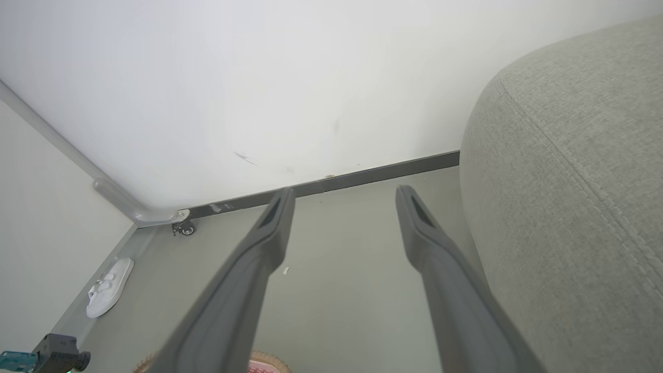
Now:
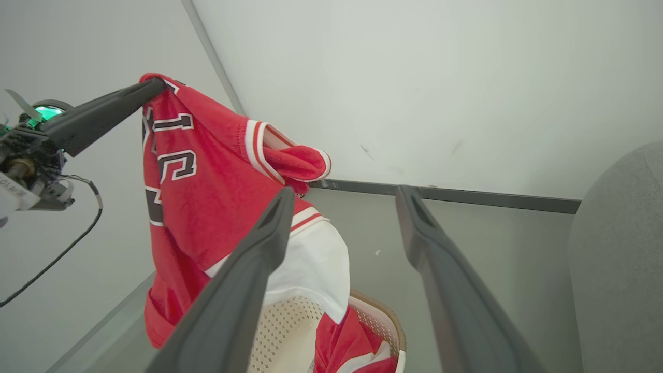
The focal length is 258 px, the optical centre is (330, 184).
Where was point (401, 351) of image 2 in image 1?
out of view
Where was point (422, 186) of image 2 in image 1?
[320, 179]
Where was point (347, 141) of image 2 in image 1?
[219, 153]
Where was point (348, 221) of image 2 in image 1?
hidden
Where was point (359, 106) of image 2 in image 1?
[213, 109]
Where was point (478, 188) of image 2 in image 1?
[372, 164]
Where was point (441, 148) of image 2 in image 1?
[319, 134]
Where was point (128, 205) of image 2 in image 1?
out of view
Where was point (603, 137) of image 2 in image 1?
[465, 77]
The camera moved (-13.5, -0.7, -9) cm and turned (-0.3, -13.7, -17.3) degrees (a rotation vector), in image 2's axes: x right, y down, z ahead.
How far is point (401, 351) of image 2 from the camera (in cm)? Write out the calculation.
Same point in image 1: out of view, so can't triangulate
Depth: about 34.6 cm
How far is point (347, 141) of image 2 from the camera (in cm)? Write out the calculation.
Same point in image 1: (219, 153)
Lens distortion: small
Corrected for the turn = (219, 153) rotated by (0.3, 13.7, 17.3) degrees = (299, 133)
Shift in x = 299 - 347 = -48 px
Pixels from centre = 299 - 330 = -31 px
Depth = (focal length * move right - pixels from centre * move ahead) / shift = (258 * (-13.5) - (-31) * (-9)) / (-48) = (-3483 - 279) / (-48) = -3762 / (-48) = 78.4 cm
